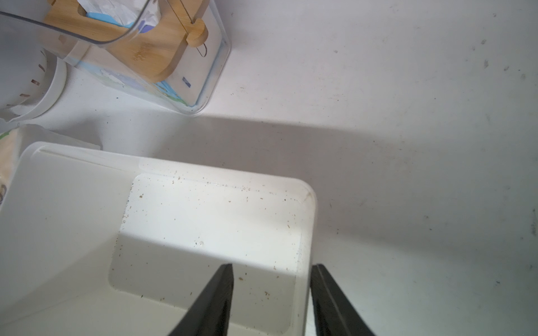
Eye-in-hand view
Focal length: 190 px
is the tissue box at pixel [151, 53] left of the jaws Answer: yes
Quick one: depth of the tissue box at pixel [151, 53] in millimetres? Answer in a sentence. Answer: Along the camera's viewing axis, the tissue box at pixel [151, 53] is 171 mm out.
According to the camera on the gripper, do we move up or down to point at the tissue box at pixel [151, 53]? Answer in a sentence. Answer: Per the wrist feed, pointing the jaws at the tissue box at pixel [151, 53] needs a move up.
